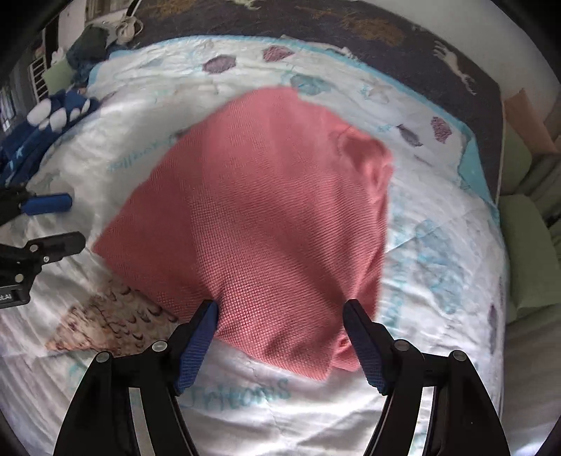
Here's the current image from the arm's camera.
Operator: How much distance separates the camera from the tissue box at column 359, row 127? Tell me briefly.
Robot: I can't answer that: there isn't a tissue box in the photo.
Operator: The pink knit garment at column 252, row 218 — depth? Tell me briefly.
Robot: Depth: 142 millimeters.
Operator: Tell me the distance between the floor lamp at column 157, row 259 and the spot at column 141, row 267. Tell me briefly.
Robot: I can't find the floor lamp in this picture.
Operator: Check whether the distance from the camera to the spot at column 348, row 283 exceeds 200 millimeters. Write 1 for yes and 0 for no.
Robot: 0
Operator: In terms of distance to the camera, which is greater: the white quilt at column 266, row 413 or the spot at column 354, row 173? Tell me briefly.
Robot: The spot at column 354, row 173 is the farther one.
